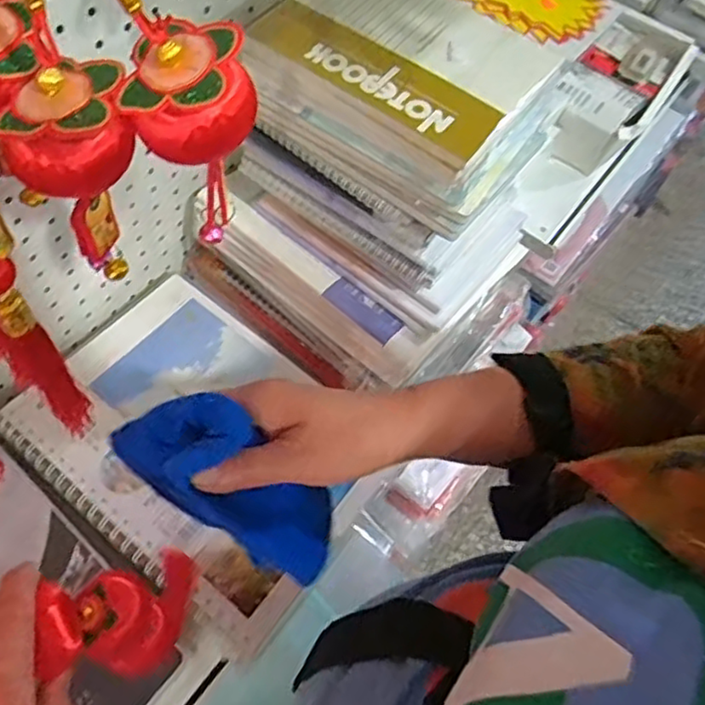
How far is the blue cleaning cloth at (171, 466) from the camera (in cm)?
39.7
